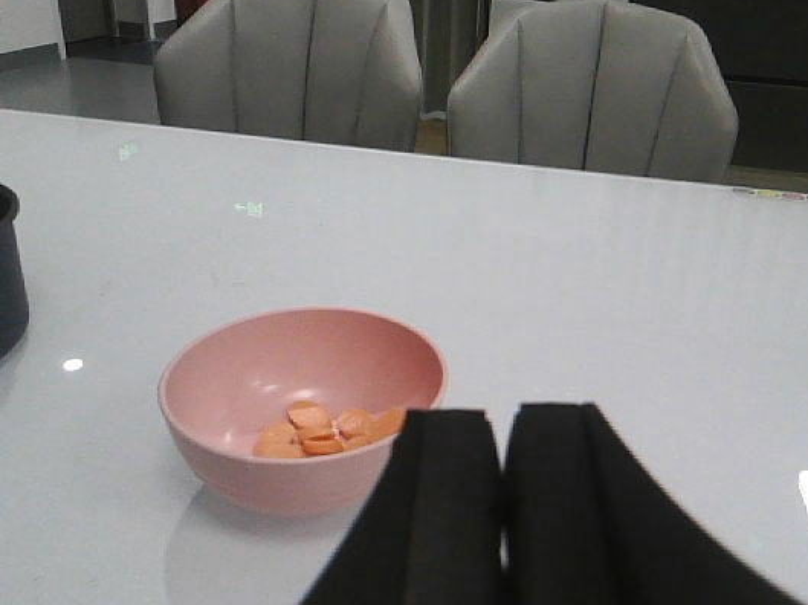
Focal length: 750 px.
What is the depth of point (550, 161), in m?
1.34
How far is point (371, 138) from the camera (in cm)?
134.7
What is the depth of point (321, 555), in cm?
34.1
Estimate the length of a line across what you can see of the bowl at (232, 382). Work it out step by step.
Real span ≈ 13.1 cm
Edges: (181, 452), (442, 360)
Apparent span = √((442 - 181)² + (452 - 360)²) = 277 px
